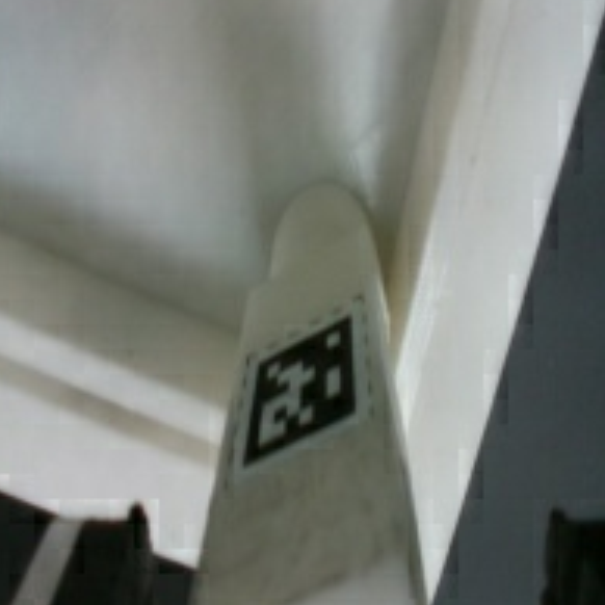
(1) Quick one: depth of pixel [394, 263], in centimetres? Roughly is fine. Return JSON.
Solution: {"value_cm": 15}
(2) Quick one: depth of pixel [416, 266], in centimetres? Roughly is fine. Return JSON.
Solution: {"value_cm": 13}
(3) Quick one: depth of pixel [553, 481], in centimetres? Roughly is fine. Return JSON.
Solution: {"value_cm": 17}
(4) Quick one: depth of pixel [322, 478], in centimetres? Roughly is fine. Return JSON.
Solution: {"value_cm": 8}
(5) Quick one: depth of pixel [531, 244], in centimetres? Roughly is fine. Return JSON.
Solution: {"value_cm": 12}
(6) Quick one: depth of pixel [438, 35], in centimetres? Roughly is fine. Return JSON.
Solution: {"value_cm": 14}
